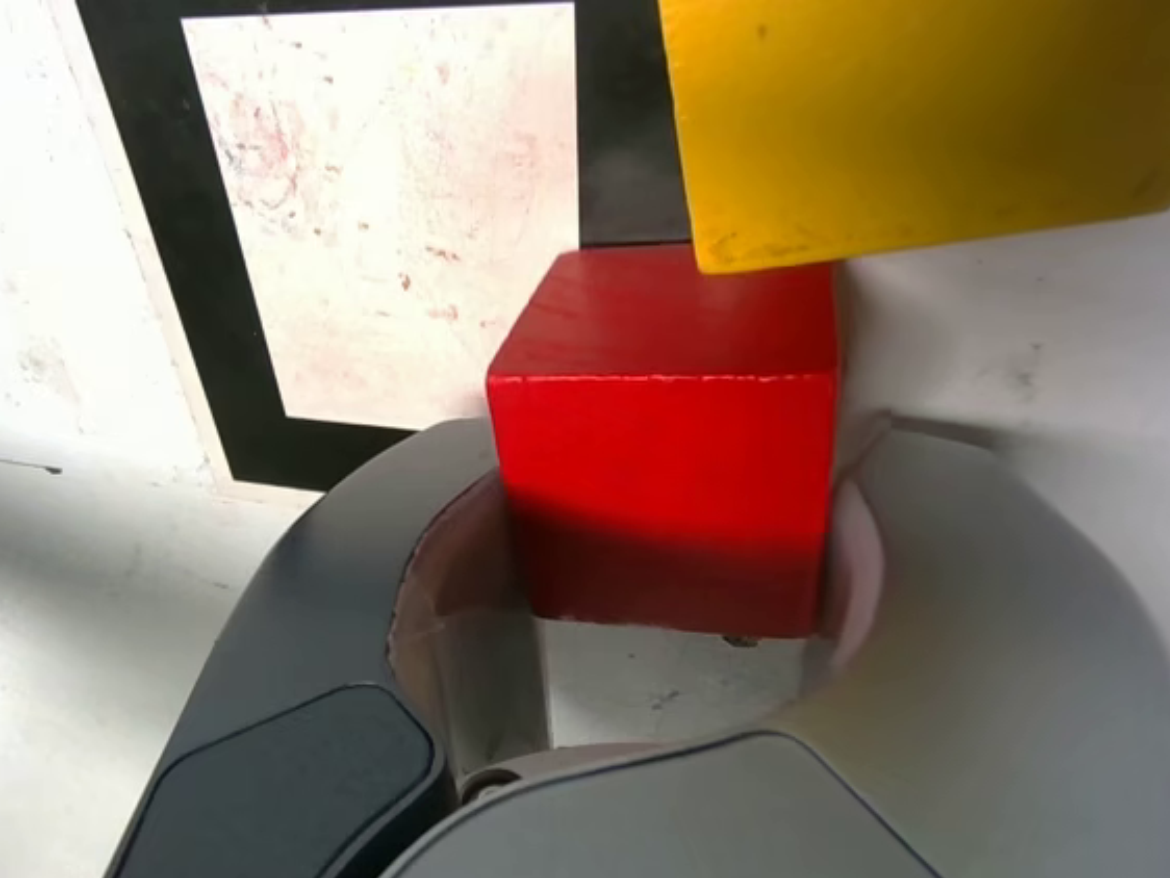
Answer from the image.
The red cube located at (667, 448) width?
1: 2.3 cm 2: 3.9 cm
2
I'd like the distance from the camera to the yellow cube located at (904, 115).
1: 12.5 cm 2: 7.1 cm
2
